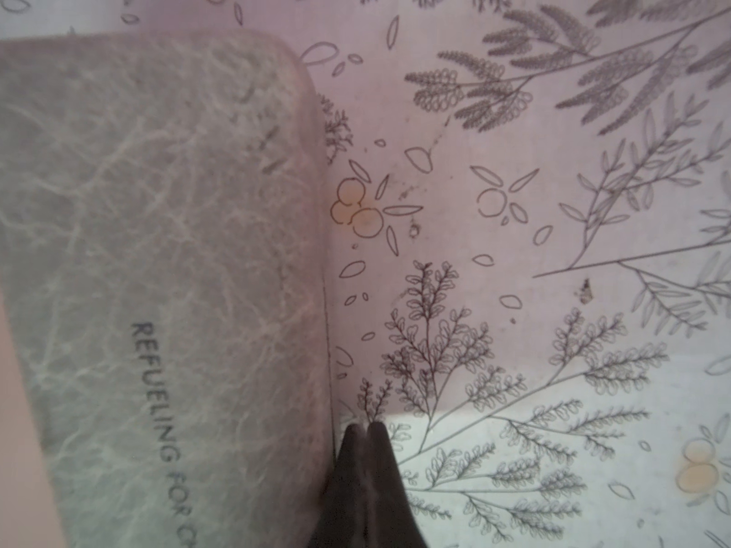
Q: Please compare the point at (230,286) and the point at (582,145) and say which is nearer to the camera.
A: It looks like the point at (230,286) is nearer.
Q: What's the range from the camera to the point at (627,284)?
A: 9.3 cm.
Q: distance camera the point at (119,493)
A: It's 7.2 cm away.
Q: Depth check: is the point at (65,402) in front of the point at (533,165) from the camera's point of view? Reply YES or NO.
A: YES.
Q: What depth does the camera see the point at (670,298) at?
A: Roughly 9.4 cm from the viewpoint.
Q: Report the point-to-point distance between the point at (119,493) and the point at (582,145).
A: Straight line: 14.5 cm.
